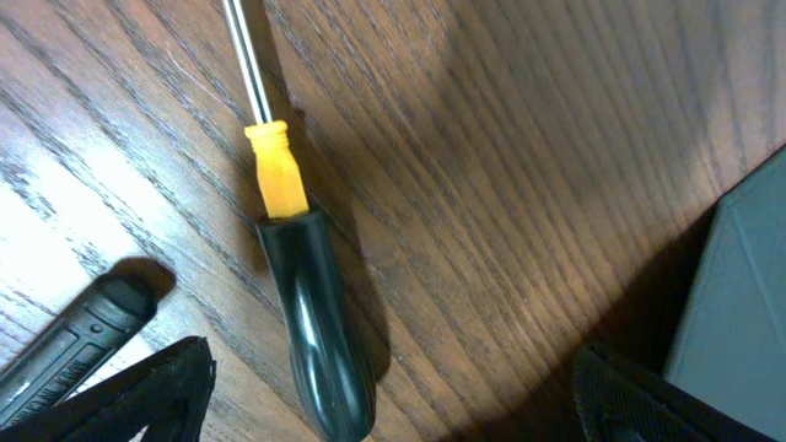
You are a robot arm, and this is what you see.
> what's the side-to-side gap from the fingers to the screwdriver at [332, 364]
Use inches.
Left: 0.7 in
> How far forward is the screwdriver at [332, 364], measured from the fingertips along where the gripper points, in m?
0.012 m
